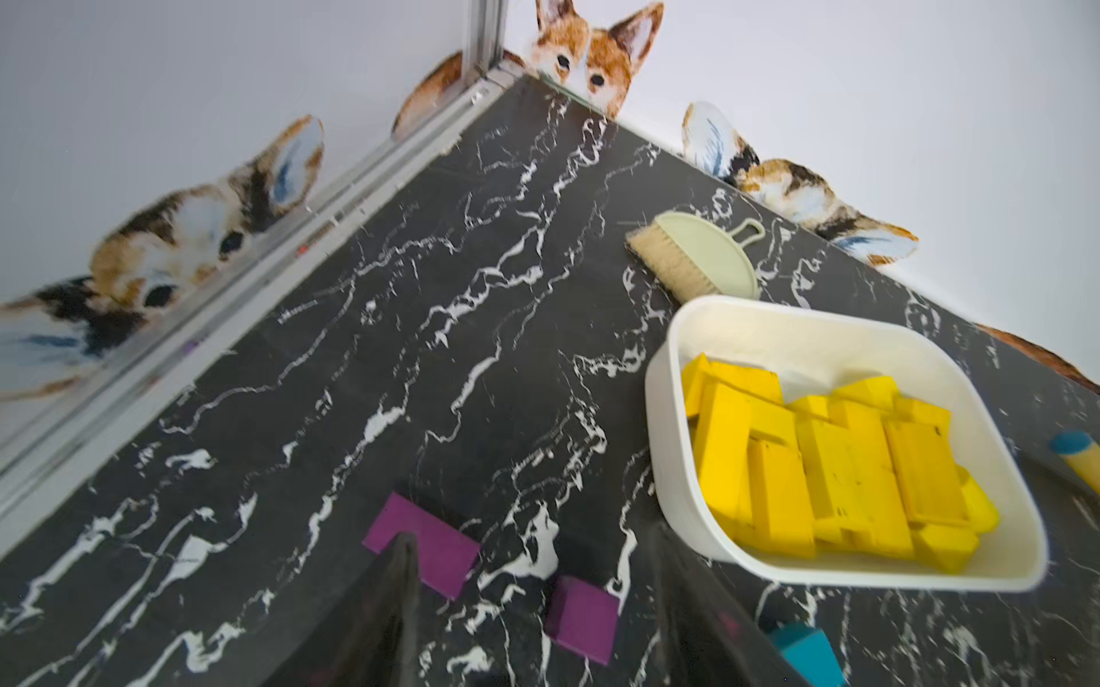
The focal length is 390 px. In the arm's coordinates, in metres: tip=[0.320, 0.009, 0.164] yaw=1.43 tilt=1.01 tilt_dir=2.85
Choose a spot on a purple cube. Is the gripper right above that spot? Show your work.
Purple cube: pixel (580, 618)
Where the gripper would land: (478, 564)
Gap right in the image ≈ 0.052 m
Gap up in the image ≈ -0.023 m
Image right, in the arm's axes = (cos(yaw), sin(yaw)) = (cos(1.43), sin(1.43)) = (0.140, 0.990)
Image up, in the arm's axes = (-sin(yaw), cos(yaw)) = (-0.990, 0.140)
Move = gap right × image right + gap up × image up = 0.052 × (0.140, 0.990) + (-0.023) × (-0.990, 0.140) = (0.030, 0.048) m
New position = tip + move = (0.320, 0.009) + (0.030, 0.048) = (0.350, 0.057) m
Length of the move = √(0.030² + 0.048²) = 0.057 m
Lined up (within 0.02 m)? 0.057 ≥ 0.02, so no
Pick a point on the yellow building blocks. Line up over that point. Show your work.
Yellow building blocks: pixel (832, 469)
Where the gripper would land: (478, 564)
Gap right in the image ≈ 0.219 m
Gap up in the image ≈ 0.049 m
Image right, in the arm's axes = (cos(yaw), sin(yaw)) = (cos(1.43), sin(1.43)) = (0.140, 0.990)
Image up, in the arm's axes = (-sin(yaw), cos(yaw)) = (-0.990, 0.140)
Move = gap right × image right + gap up × image up = 0.219 × (0.140, 0.990) + 0.049 × (-0.990, 0.140) = (-0.018, 0.224) m
New position = tip + move = (0.320, 0.009) + (-0.018, 0.224) = (0.302, 0.233) m
Length of the move = √((-0.018)² + 0.224²) = 0.225 m
Already lined up (within 0.02 m)? 0.225 ≥ 0.02, so no
